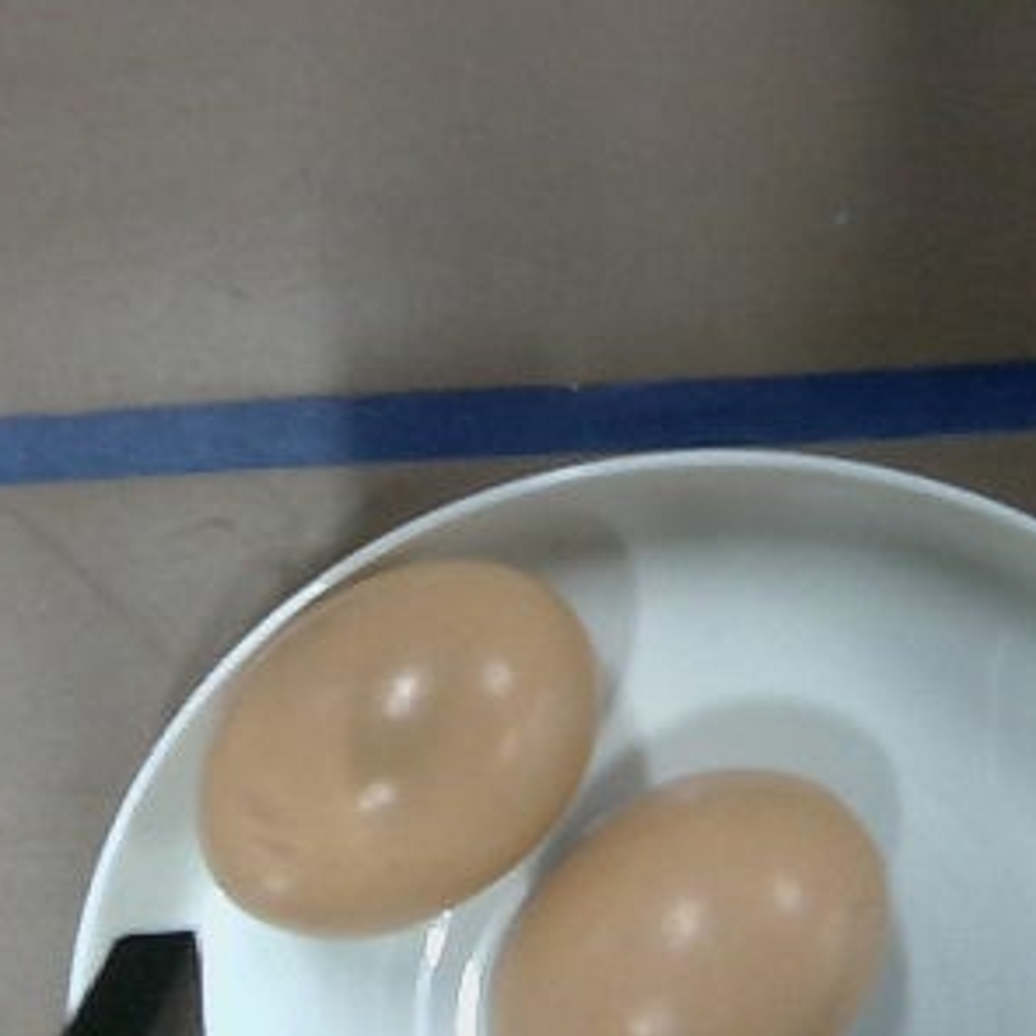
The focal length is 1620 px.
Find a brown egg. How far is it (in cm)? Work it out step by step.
Location: (400, 747)
Edge pixels: (243, 904), (555, 592)
Size in the image = √((555 − 243)² + (904 − 592)²) = 441 px
Actual size ≈ 5.7 cm
Depth = focal length × actual size / size in the image = 1620 × 5.7 / 441 = 20.9 cm
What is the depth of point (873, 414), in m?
0.23
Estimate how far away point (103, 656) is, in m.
0.24
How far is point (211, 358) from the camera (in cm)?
22.8
